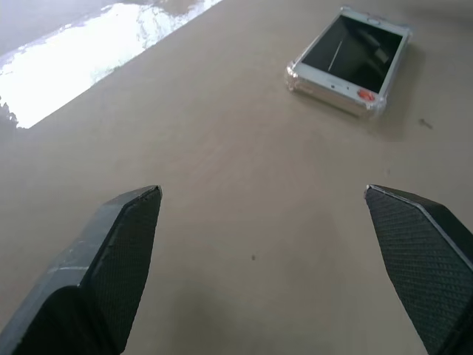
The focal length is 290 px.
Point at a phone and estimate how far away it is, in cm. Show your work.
Location: (327, 68)
Edge pixels: (309, 45), (394, 75)
Size in the image = sqrt((394 - 309)**2 + (75 - 45)**2) = 90 px
Actual size ~ 5.9 cm
Depth = focal length * actual size / size in the image = 290 * 5.9 / 90 = 19.0 cm
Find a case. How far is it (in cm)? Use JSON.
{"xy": [370, 110], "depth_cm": 17.4}
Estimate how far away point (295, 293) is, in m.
0.10
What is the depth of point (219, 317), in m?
0.09
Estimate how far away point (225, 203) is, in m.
0.13
